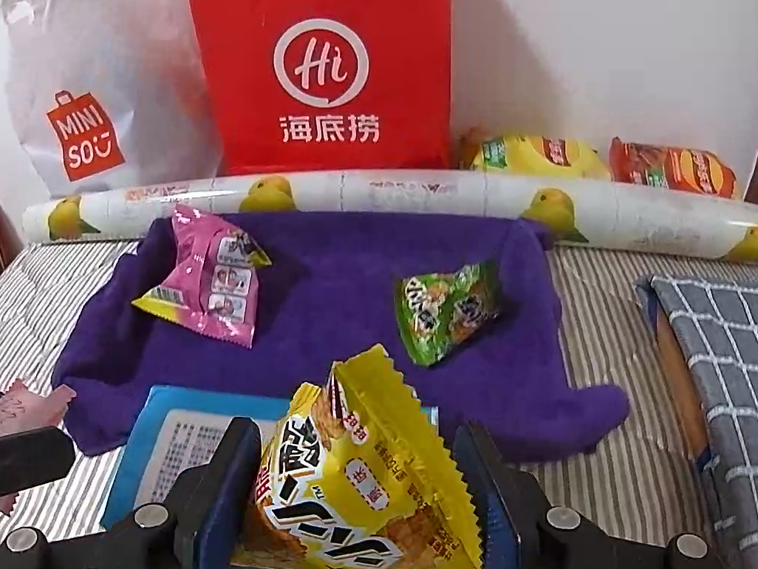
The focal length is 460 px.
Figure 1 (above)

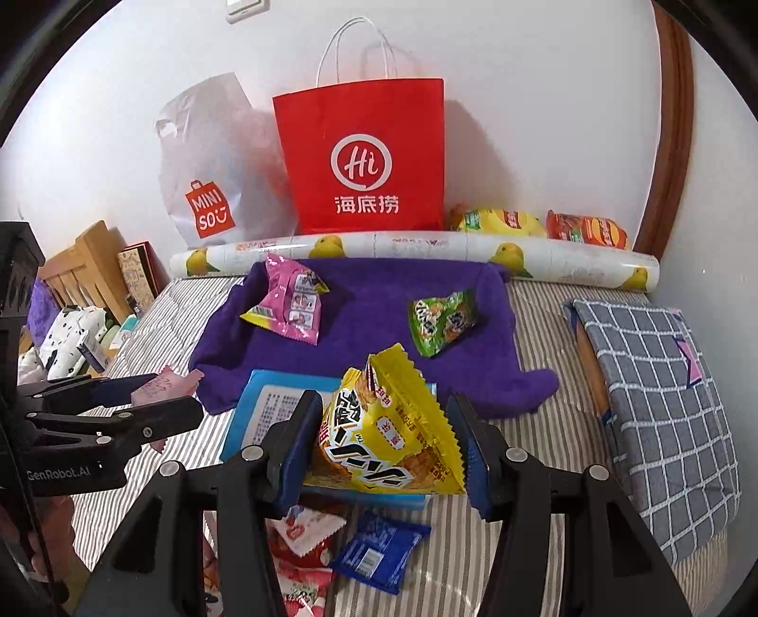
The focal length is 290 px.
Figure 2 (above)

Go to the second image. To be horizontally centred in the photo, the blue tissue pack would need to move right.
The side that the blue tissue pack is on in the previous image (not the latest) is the left.
